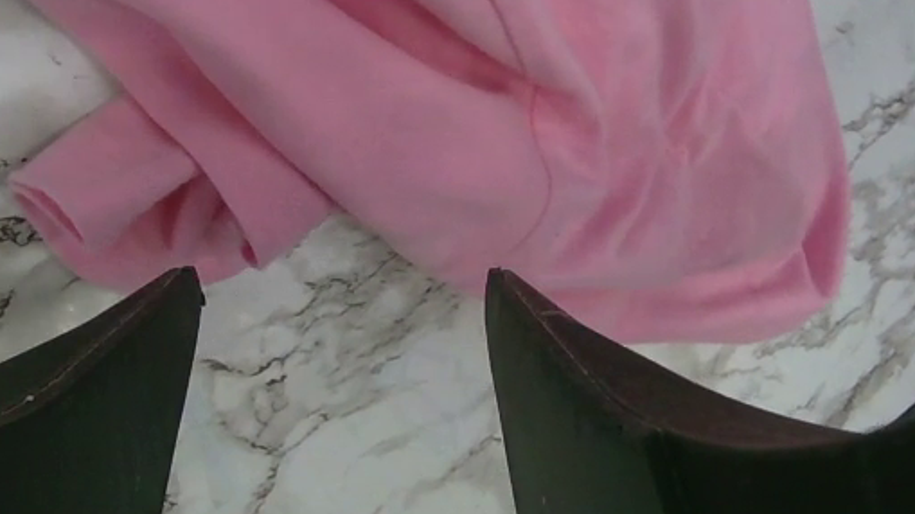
> Relative to my gripper, is the clothing seen at (479,4) on the left or the right?
In this image, the clothing seen at (479,4) sits on the gripper's right.
> Tool tip moves 0.1m along its heading. Still short of the clothing seen at (479,4) afterwards?
No
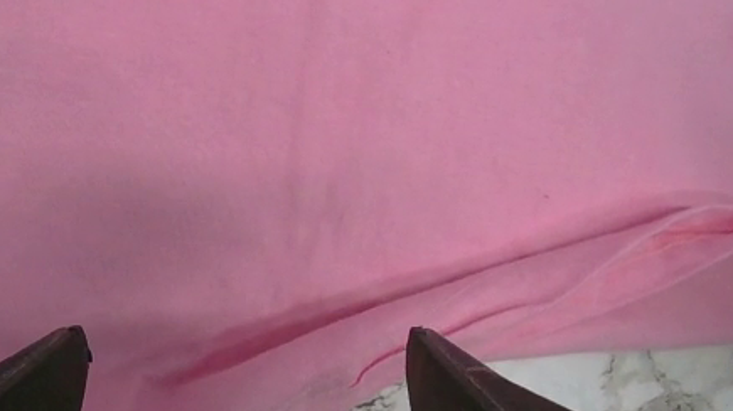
> Tool tip moves 0.047m along its heading. Still short of the pink T-shirt seen at (246,113) afterwards?
Yes
